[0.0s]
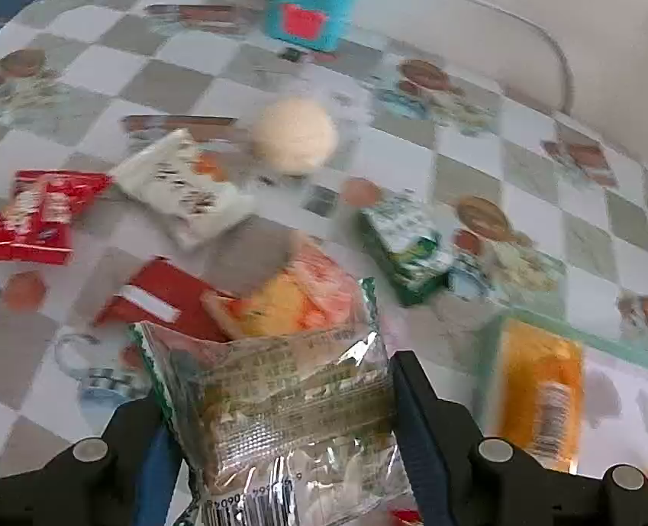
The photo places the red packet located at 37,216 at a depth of 23.4 cm.
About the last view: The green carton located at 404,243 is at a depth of 30.2 cm.
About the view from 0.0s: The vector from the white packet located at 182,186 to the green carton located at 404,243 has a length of 14.8 cm.
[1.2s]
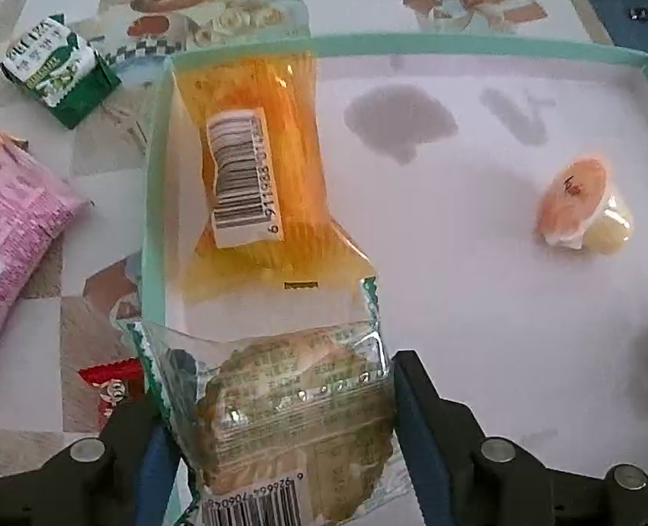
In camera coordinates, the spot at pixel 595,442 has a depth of 17.7 cm.
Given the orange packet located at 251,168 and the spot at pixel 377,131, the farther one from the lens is the spot at pixel 377,131.
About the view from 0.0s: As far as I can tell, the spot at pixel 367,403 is 10.7 cm from the camera.
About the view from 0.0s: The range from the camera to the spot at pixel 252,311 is 22.5 cm.
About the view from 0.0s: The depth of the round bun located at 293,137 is 31.2 cm.
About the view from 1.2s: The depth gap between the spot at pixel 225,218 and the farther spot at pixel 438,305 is 3.4 cm.
